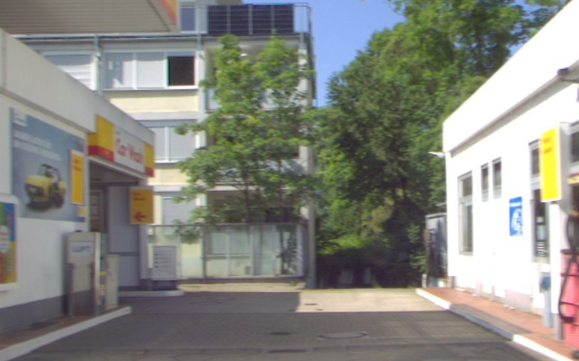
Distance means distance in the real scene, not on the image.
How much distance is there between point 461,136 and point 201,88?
13.7 m

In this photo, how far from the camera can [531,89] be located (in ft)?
36.0

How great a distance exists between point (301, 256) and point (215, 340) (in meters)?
13.6

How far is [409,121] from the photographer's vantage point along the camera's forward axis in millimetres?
36379

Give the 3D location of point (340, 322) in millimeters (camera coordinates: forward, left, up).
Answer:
(12498, -949, -2535)

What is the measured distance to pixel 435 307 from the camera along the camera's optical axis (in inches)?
575

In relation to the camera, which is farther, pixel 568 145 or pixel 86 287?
pixel 86 287

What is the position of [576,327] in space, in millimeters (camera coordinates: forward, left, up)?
(7711, -3363, -1648)

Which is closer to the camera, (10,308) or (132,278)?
(10,308)

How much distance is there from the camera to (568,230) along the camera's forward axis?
846cm

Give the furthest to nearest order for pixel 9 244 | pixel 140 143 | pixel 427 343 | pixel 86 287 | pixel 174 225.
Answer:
pixel 174 225
pixel 140 143
pixel 86 287
pixel 9 244
pixel 427 343

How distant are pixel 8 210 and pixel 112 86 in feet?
60.0

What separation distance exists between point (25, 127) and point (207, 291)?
407 inches

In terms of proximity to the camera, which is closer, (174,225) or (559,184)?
(559,184)

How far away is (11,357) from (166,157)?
62.6 feet

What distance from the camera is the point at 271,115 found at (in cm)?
2331

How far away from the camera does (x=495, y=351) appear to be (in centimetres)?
854

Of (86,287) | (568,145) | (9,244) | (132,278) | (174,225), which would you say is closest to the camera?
(568,145)

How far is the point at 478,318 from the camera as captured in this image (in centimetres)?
1124

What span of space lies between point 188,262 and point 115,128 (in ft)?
40.6

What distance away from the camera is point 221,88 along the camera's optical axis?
24.7 meters

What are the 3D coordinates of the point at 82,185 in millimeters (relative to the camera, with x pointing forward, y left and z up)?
(13558, 4001, -95)

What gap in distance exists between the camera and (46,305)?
38.6 ft
